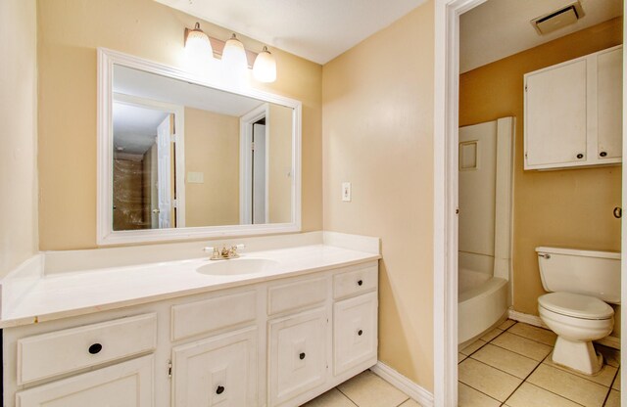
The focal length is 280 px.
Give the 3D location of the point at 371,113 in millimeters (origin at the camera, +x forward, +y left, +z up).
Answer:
(1785, -373, 580)

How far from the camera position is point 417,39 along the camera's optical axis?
1533 millimetres

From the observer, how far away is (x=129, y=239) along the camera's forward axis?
140 cm

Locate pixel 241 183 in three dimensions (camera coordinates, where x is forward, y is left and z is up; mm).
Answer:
(1804, 466, 130)

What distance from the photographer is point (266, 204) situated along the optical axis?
74.7 inches

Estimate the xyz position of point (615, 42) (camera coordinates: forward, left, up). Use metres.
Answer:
(1.94, -2.11, 1.12)

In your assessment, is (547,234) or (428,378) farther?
(547,234)

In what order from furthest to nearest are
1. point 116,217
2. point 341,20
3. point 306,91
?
point 306,91 → point 341,20 → point 116,217

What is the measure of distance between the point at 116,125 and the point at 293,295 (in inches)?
47.7

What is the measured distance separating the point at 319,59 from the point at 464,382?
2333 mm

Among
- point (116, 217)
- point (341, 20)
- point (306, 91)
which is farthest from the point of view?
point (306, 91)

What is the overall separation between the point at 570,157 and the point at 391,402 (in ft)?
6.67

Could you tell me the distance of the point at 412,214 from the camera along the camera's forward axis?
1570 mm

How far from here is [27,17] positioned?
1.10 metres

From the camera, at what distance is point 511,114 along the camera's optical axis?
7.94 ft

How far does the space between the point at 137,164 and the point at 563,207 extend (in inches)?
116

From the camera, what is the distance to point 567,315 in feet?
5.61

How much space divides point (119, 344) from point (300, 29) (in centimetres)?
182

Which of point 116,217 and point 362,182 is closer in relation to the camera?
point 116,217

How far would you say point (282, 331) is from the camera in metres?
1.32

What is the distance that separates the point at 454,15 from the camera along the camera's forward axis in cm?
139

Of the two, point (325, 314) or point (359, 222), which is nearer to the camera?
point (325, 314)

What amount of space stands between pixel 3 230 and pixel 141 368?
0.63 m
